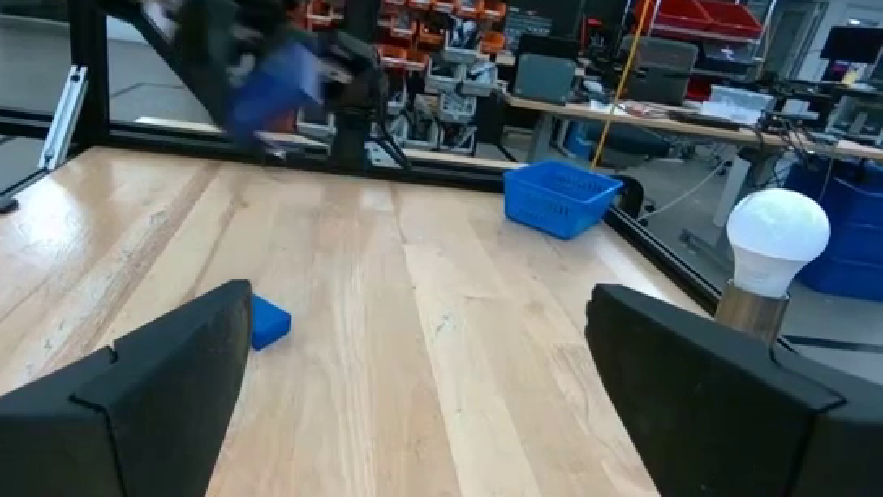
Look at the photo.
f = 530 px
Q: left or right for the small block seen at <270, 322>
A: The answer is left.
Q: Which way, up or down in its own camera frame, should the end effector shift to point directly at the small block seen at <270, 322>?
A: Shift down, then it points at the small block seen at <270, 322>.
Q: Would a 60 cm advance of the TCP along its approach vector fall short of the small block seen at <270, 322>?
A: no
